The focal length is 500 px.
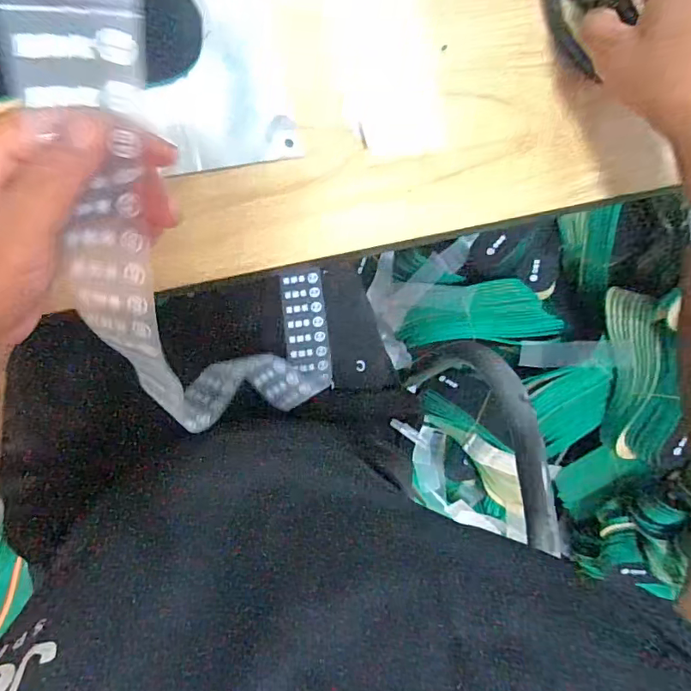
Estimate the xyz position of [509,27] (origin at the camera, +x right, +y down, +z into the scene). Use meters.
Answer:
(0.107, -0.217, 0.359)

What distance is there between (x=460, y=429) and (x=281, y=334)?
0.535 m

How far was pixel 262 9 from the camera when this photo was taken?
31.2cm

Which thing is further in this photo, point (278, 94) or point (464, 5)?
point (464, 5)

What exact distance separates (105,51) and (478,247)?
0.800 metres

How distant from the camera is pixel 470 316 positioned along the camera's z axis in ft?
3.032

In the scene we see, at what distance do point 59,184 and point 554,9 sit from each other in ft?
1.162

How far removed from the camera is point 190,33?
0.297m

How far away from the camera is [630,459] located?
0.822 m

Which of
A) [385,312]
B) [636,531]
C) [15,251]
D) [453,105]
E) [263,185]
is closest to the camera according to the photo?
[15,251]

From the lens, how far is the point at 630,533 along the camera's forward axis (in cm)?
84.3

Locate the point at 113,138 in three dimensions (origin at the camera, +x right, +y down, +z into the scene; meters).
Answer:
(-0.091, -0.081, 0.183)

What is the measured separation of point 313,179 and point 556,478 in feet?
2.639

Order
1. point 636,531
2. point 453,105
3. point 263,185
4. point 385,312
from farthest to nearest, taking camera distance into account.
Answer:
1. point 385,312
2. point 636,531
3. point 453,105
4. point 263,185

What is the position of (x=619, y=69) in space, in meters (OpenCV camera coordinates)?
(0.157, -0.163, 0.320)

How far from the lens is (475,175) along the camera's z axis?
350 mm

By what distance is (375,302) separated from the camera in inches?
39.09

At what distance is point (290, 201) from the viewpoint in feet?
1.027

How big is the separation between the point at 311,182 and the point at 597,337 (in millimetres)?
687

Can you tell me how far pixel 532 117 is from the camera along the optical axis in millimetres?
361

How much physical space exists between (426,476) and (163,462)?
74.6 centimetres

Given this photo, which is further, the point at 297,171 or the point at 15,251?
the point at 297,171

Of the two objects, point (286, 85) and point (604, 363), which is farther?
point (604, 363)
